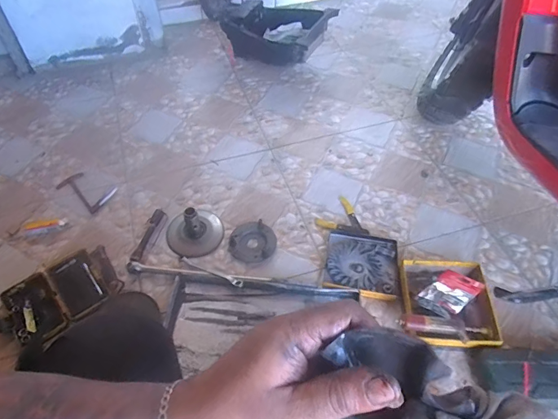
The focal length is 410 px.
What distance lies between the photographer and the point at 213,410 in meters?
0.221

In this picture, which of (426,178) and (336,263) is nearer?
(336,263)

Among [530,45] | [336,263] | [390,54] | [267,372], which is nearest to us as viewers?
[267,372]

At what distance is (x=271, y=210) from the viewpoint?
101.7 centimetres

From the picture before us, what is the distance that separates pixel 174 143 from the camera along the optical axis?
1.151 meters

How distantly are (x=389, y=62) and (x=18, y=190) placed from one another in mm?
1213

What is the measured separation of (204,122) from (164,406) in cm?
104.5

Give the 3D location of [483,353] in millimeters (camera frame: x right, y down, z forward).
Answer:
(383, 271, 788)

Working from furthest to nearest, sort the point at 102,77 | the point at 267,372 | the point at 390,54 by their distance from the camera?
1. the point at 390,54
2. the point at 102,77
3. the point at 267,372

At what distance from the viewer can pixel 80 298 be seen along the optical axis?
83.7 centimetres

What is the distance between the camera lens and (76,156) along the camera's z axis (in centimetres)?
110.5

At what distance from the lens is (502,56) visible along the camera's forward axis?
0.750 metres

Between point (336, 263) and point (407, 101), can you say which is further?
point (407, 101)

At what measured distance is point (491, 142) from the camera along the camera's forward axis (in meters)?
1.167

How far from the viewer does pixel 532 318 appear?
86.4 centimetres

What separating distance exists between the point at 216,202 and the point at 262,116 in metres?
0.348

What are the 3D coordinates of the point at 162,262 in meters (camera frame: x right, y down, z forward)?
(-0.264, 0.121, 0.914)

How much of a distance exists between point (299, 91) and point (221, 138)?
1.045ft

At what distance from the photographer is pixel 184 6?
4.839ft

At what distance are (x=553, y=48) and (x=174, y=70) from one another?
106.4 centimetres

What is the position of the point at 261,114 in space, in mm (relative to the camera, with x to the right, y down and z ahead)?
(-54, -287, 1238)

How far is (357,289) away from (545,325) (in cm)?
37.8
